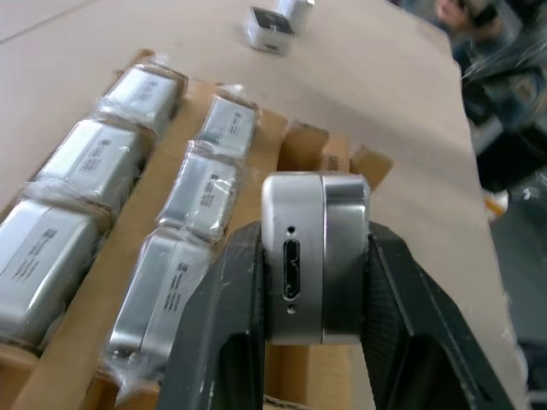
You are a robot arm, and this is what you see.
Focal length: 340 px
The 3D distance between the spot at 249,259 and the spot at 170,283 comes to 2 inches.
Seen from the camera, the spot at 21,345 lies at a depth of 4 inches.
Of the spot at 232,240 and the spot at 170,283, the more distant from the viewpoint is the spot at 170,283.
The direct distance between the spot at 358,201 and the spot at 21,345 works out to 4 inches.
